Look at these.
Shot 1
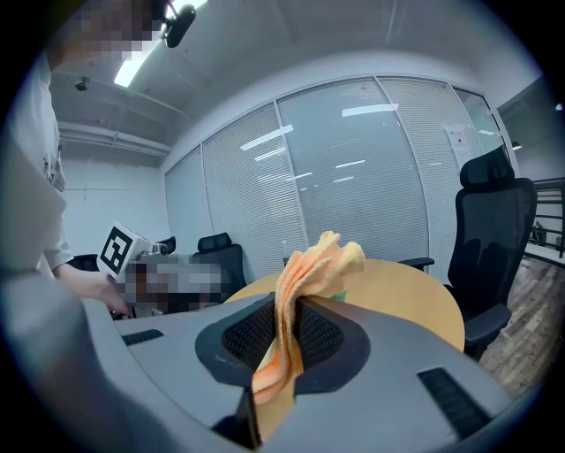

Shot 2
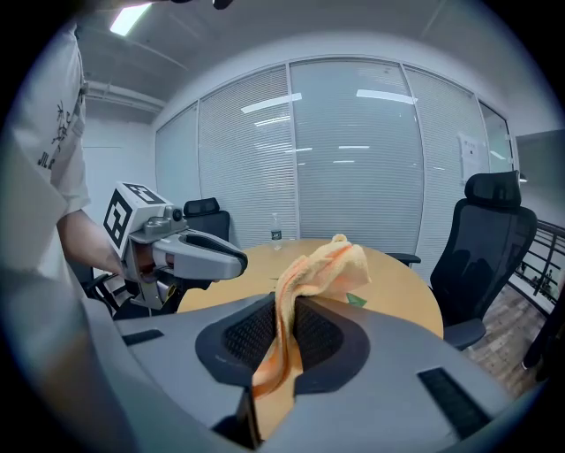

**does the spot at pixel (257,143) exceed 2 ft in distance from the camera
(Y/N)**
Y

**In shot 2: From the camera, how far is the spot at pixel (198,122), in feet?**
3.9 ft

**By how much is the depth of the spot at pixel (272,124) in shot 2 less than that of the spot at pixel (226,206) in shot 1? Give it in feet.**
1.3 ft

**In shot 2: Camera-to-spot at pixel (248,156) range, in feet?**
3.7 ft

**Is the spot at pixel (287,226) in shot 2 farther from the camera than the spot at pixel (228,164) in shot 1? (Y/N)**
N

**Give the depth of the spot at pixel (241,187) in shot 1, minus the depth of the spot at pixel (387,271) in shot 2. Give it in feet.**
2.7 ft

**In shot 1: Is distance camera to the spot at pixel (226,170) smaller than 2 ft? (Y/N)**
N

